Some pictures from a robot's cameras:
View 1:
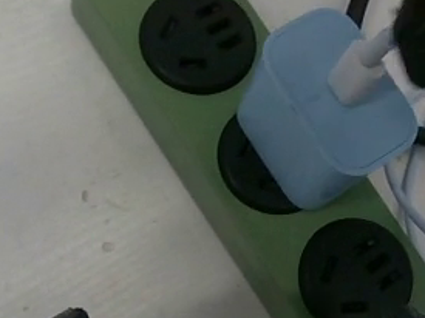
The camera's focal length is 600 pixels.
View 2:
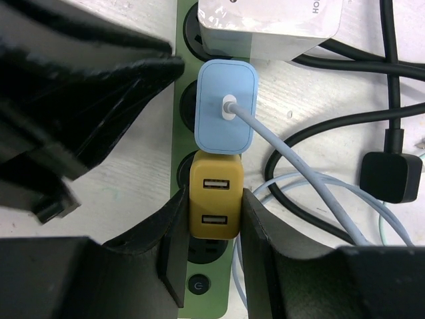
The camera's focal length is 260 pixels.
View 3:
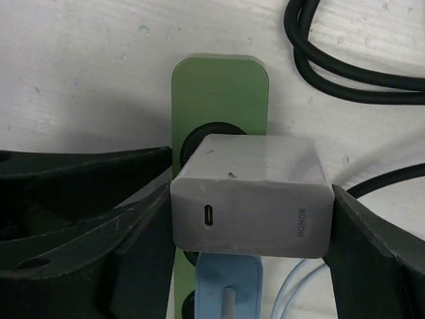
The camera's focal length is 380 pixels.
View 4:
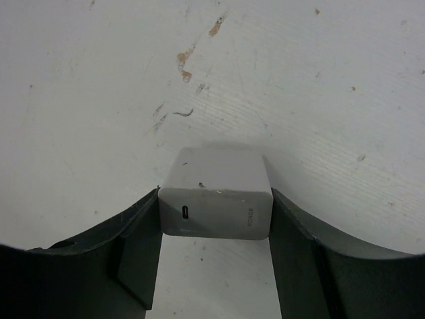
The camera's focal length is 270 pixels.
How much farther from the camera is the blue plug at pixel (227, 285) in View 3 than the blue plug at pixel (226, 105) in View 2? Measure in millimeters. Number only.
40
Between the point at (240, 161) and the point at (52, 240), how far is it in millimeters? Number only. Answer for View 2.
102
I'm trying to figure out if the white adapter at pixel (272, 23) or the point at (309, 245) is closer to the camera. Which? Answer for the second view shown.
point at (309, 245)
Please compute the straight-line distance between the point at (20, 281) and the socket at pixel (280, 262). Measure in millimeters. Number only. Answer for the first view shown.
83
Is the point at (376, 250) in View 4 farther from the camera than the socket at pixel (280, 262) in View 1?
no
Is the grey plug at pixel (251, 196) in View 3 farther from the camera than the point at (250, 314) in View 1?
no
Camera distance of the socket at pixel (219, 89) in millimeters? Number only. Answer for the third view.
177
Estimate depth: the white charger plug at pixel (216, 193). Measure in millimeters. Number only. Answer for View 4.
124
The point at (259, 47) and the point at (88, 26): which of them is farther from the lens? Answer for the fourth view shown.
point at (88, 26)
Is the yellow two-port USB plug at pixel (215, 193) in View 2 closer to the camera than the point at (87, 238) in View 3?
no
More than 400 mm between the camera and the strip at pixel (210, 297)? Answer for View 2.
no
